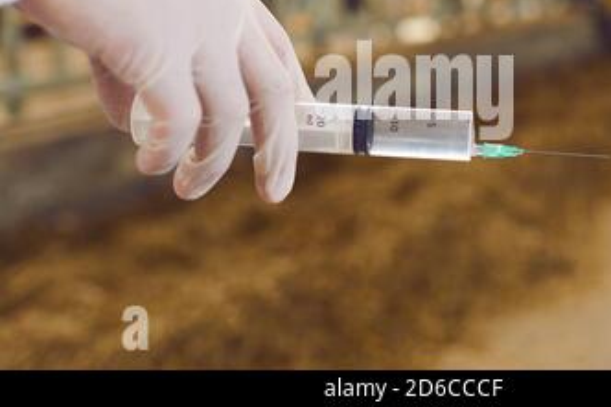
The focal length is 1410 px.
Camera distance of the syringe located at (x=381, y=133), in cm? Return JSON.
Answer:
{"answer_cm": 65.9}
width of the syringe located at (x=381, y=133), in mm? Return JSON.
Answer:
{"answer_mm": 22}
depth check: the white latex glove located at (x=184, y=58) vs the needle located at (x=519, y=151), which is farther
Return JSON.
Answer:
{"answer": "needle"}
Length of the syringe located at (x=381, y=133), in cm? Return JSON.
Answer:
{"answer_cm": 21.7}
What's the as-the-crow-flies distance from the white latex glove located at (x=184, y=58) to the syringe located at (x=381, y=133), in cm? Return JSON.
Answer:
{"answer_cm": 12.9}
